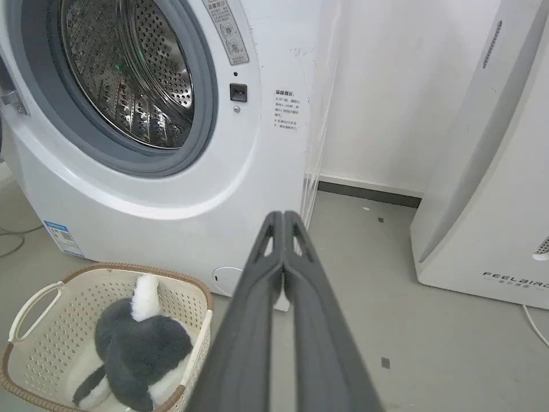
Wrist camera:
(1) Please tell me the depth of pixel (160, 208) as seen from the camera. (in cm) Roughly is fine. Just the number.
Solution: 54
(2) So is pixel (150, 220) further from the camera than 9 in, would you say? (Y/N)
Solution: Y
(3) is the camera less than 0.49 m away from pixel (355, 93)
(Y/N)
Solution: N
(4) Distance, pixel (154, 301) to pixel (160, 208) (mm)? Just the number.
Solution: 173
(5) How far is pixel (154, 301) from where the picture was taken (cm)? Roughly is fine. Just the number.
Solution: 52
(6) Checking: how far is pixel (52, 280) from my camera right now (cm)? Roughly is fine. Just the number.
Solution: 70
